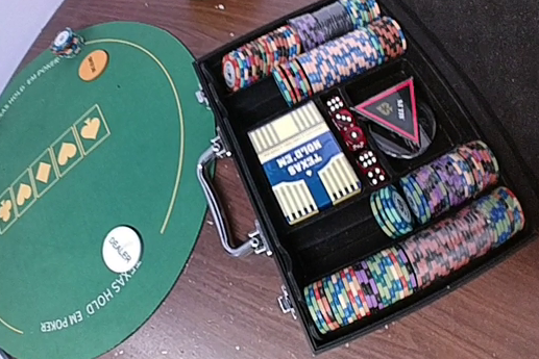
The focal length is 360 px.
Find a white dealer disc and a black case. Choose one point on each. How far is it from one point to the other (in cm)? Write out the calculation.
White dealer disc: pixel (121, 247), depth ~ 34.7 cm
Black case: pixel (470, 6), depth ~ 20.2 cm
Difference in the image plane ~ 35.6 cm
Depth difference = 34.7 - 20.2 = 14.5 cm
Straight-line distance = sqrt(difference in the image plane**2 + depth difference**2) = sqrt(35.6**2 + 14.5**2) = 38.4 cm
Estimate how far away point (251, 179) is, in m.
0.285
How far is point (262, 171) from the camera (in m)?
0.300
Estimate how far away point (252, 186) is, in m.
0.283
